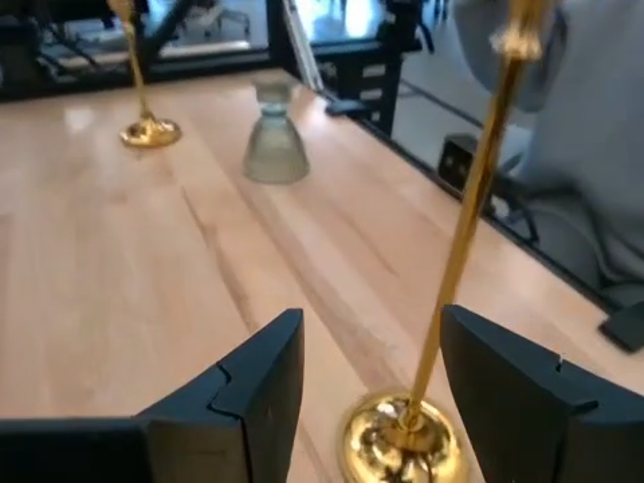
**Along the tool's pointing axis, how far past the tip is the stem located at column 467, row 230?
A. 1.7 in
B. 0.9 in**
B. 0.9 in

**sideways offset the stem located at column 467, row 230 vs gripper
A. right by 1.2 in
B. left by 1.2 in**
A. right by 1.2 in

